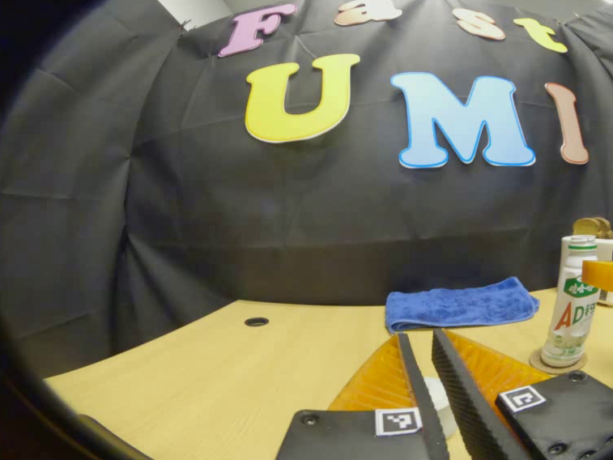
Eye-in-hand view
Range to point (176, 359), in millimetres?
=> It's 354mm away.
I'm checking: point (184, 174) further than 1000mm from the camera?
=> no
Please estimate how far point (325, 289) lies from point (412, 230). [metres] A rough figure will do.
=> Just about 0.28m.
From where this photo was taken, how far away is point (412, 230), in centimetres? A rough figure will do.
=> Approximately 58cm.
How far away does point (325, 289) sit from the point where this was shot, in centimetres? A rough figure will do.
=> Looks like 65cm.
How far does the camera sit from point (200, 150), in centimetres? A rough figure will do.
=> Roughly 72cm from the viewpoint.
